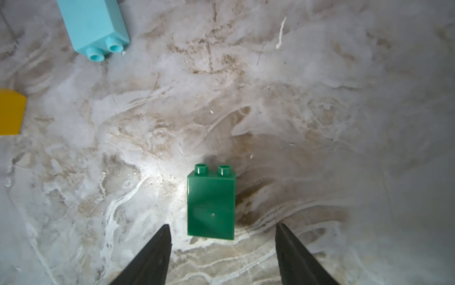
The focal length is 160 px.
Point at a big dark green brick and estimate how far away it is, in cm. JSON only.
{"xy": [211, 187], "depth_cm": 10.0}
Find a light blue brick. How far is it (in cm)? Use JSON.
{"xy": [92, 18], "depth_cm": 10.1}
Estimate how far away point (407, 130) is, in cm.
9.9
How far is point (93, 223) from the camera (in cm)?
13.3
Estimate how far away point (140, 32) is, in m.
0.113
